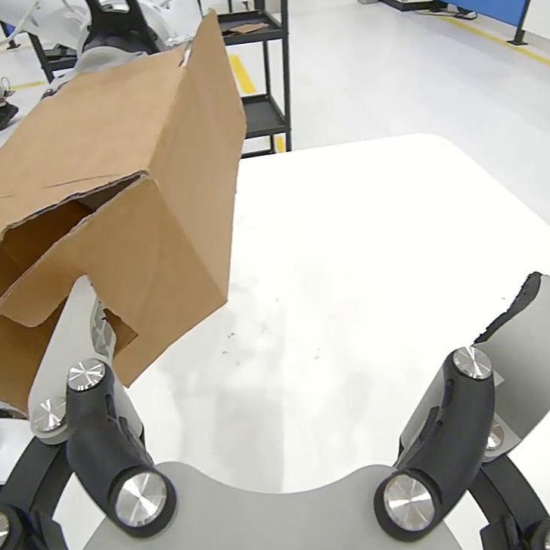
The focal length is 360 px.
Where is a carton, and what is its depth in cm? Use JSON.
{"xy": [116, 180], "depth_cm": 12.1}
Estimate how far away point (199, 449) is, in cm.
31.0
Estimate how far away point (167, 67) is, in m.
0.170
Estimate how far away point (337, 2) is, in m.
4.340
